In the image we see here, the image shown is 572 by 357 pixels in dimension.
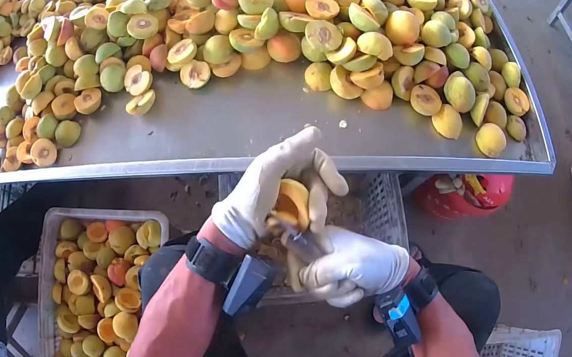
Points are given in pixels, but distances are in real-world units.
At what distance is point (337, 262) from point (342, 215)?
1.755 feet

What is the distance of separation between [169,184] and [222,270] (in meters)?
0.643

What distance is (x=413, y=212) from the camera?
2.642 feet

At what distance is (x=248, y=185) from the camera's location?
296 mm

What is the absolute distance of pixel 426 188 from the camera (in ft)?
2.437

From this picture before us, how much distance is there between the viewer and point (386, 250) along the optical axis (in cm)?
31.0

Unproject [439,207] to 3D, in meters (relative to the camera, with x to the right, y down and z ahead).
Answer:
(0.405, 0.071, 0.735)

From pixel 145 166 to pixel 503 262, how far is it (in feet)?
3.431

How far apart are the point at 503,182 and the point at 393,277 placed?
1.544 ft

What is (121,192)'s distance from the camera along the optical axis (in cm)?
88.5

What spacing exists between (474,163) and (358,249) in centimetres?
27.8

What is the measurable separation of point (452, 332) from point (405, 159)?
24.3 centimetres

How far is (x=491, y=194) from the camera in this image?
588mm

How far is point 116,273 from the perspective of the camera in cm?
56.0

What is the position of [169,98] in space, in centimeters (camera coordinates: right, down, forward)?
(-21.7, -15.5, 54.3)

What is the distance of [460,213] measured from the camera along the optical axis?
69.2 centimetres

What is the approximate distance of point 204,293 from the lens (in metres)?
0.298

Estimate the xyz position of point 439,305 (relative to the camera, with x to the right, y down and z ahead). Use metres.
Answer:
(0.182, 0.142, 0.304)
